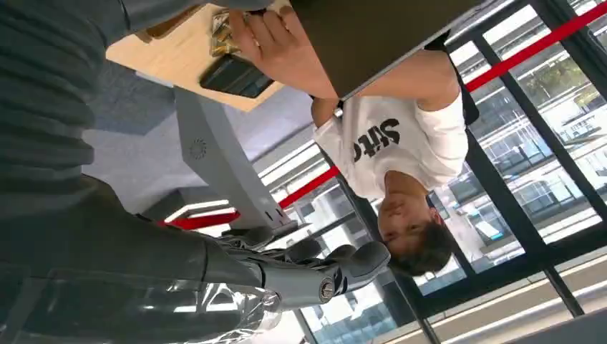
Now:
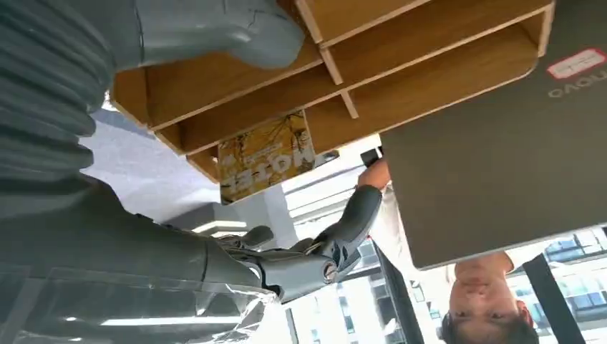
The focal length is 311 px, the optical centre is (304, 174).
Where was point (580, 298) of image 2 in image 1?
[533, 203]
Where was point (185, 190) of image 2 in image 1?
[151, 179]
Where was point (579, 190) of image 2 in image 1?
[458, 1]
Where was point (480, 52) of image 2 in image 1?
out of view
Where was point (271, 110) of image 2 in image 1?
out of view
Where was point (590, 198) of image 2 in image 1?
[465, 4]
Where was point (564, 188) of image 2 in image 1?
[448, 3]
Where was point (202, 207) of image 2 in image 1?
[173, 194]
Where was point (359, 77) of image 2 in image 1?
out of view
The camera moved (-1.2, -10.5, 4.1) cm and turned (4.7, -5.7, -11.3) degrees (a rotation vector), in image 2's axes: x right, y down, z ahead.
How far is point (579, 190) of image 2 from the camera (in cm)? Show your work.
Same point in image 1: (458, 1)
Lens distortion: small
Corrected for the turn = (458, 1) rotated by (-4.7, 5.7, 11.3) degrees = (522, 60)
Disparity in y = 60 - 190 = -130 px
Pixels from centre = 60 - 174 = -114 px
Depth = (focal length * move down - pixels from centre * move ahead) / disparity = (311 * (-10.5) - (-114) * 4.1) / (-130) = (-3265.5 - (-467.4)) / (-130) = -2798.1 / (-130) = 21.5 cm
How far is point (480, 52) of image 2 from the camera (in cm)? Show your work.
Same point in image 1: out of view, so can't triangulate
Estimated depth ≈ 16.4 cm
